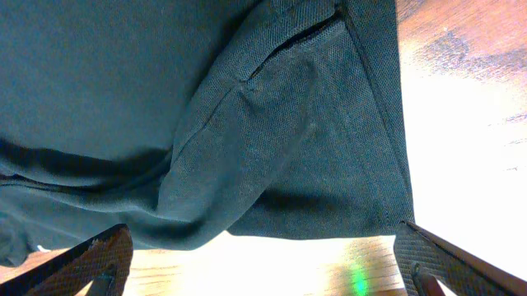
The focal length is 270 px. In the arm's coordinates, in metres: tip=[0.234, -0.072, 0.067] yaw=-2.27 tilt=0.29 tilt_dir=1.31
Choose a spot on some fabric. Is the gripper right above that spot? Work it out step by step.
Fabric: at (202, 113)
Going straight down, the gripper lands at: (294, 145)
Gap right in the image ~ -0.050 m
Gap up in the image ~ 0.018 m
Image right, in the arm's axes = (cos(yaw), sin(yaw)) = (cos(-2.27), sin(-2.27)) = (-0.644, -0.765)
Image up, in the arm's axes = (-sin(yaw), cos(yaw)) = (0.765, -0.644)
Move = gap right * image right + gap up * image up = -0.050 * (-0.644, -0.765) + 0.018 * (0.765, -0.644) = (0.046, 0.027) m
Target = tip + move = (0.234, -0.072) + (0.046, 0.027) = (0.280, -0.045) m
Distance to move = sqrt(0.046**2 + 0.027**2) = 0.053 m
Lined up (within 0.02 m)? 0.053 >= 0.02, so no
